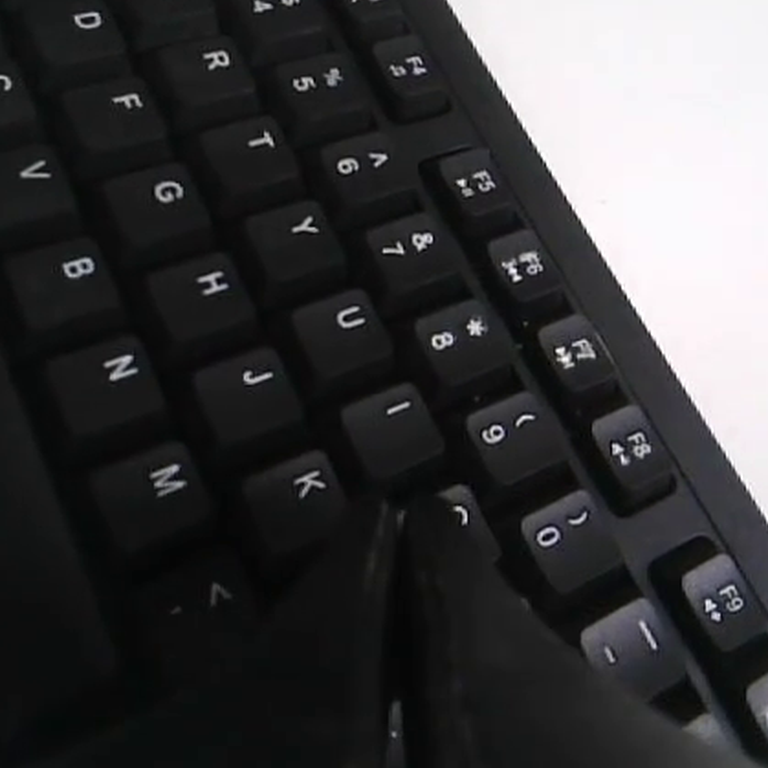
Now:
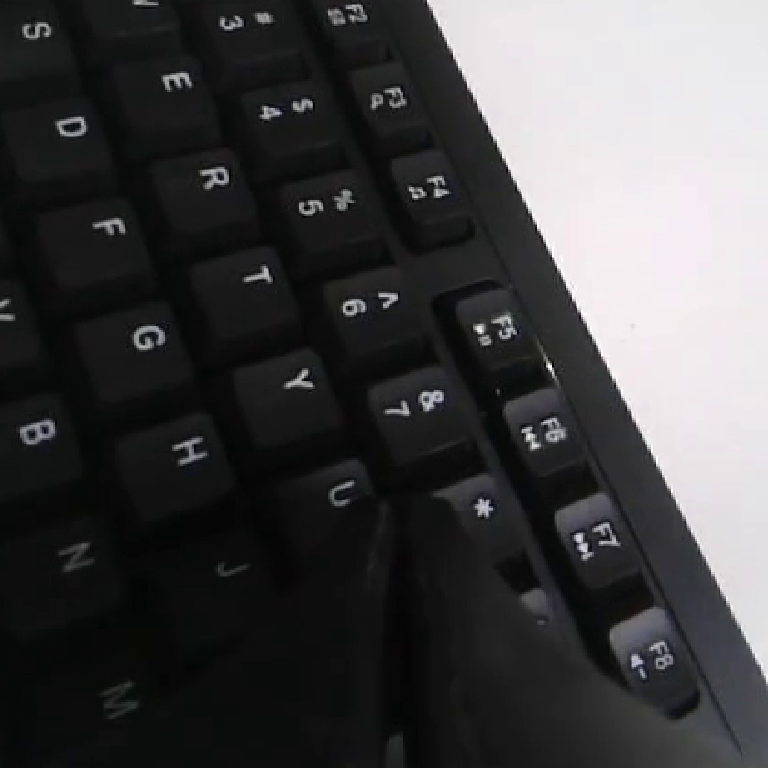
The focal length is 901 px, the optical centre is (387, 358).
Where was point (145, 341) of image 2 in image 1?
[166, 194]
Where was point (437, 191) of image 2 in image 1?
[416, 69]
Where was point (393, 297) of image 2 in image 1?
[382, 157]
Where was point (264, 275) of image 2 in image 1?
[267, 140]
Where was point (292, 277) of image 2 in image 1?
[291, 145]
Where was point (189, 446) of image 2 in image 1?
[211, 279]
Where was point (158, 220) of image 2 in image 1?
[169, 96]
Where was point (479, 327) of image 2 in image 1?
[461, 181]
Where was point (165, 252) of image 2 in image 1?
[177, 123]
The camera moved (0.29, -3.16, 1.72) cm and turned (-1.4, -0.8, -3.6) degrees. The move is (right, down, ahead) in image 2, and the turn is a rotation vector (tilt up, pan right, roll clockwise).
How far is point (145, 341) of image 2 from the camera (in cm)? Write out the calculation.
Same point in image 1: (166, 194)
Lens distortion: small
With the camera's turn undone = (166, 194) rotated by (1.4, 0.8, 3.6) degrees = (190, 159)
Parallax in y = 159 - 341 = -182 px
Pixels from centre = 159 - 358 = -199 px
Depth = (focal length × move down - pixels from centre × move ahead) / parallax = (901 × (-3.16) - (-199) × 1.72) / (-182) = (-2847.16 - (-342.28)) / (-182) = -2504.88 / (-182) = 13.8 cm
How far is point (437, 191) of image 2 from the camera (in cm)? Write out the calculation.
Same point in image 1: (416, 69)
Lens distortion: small
With the camera's turn undone = (416, 69) rotated by (1.4, 0.8, 3.6) degrees = (448, 47)
Parallax in y = 47 - 191 = -144 px
Pixels from centre = 47 - 358 = -311 px
Depth = (focal length × move down - pixels from centre × move ahead) / parallax = (901 × (-3.16) - (-311) × 1.72) / (-144) = (-2847.16 - (-534.92)) / (-144) = -2312.24 / (-144) = 16.1 cm
